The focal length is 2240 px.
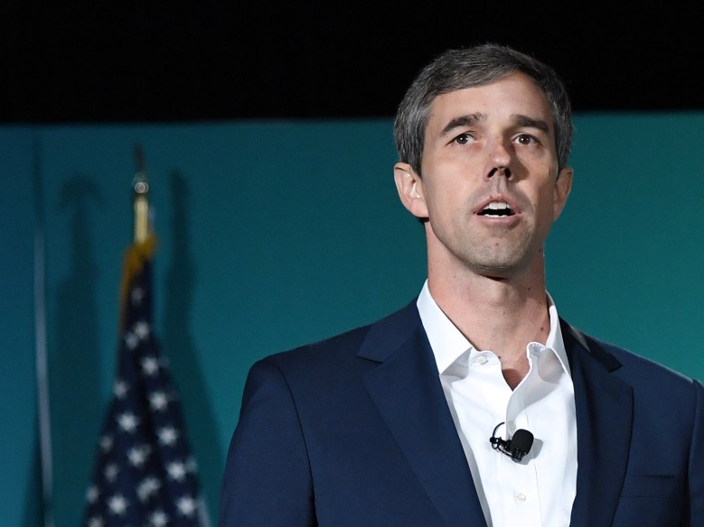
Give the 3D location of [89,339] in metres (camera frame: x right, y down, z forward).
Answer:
(-0.83, 0.24, 7.13)

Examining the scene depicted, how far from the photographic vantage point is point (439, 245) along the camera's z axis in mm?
3893

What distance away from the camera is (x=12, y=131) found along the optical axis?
7053 mm

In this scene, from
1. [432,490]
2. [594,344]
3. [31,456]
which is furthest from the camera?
[31,456]

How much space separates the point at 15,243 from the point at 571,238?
5.94 feet

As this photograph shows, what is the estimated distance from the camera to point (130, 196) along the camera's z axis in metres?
7.18

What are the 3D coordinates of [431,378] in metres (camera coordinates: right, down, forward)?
(0.13, 0.19, 3.72)

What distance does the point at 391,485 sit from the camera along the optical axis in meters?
3.49

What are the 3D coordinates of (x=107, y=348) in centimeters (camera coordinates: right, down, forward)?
(-78, 27, 714)

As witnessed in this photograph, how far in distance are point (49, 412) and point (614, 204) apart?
1965 millimetres

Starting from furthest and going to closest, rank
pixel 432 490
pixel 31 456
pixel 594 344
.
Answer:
pixel 31 456 → pixel 594 344 → pixel 432 490

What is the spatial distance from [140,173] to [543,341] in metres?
3.38

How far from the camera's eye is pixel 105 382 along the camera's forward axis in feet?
23.5

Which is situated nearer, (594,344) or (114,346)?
(594,344)

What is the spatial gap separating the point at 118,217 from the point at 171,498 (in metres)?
0.93

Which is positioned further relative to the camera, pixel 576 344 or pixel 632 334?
pixel 632 334

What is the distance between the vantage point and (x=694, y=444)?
3.85 metres

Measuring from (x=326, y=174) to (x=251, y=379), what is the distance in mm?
3579

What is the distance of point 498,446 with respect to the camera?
11.7ft

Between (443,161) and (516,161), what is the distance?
0.51ft

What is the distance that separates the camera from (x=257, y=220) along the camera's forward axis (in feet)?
23.8

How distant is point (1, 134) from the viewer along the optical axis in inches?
276

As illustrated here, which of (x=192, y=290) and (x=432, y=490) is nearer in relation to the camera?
(x=432, y=490)
